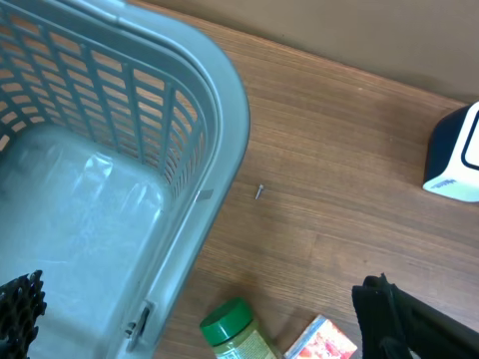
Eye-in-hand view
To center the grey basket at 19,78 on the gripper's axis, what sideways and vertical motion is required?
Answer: Needs 18.6 cm left and 2.0 cm up to point at the grey basket at 19,78.
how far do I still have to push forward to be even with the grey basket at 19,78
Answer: Still 27.7 cm.
